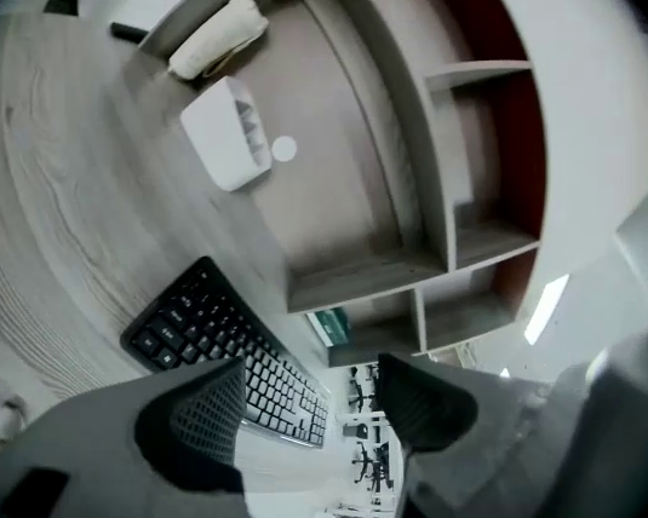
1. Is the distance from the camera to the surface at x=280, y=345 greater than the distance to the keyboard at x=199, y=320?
Yes
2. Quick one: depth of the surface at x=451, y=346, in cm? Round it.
Around 39 cm.
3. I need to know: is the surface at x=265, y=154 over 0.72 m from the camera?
No
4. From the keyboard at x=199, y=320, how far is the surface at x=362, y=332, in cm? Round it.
Roughly 49 cm in a straight line.
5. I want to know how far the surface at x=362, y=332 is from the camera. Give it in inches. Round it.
Close to 22 in.
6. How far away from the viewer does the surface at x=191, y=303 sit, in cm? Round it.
19 cm.
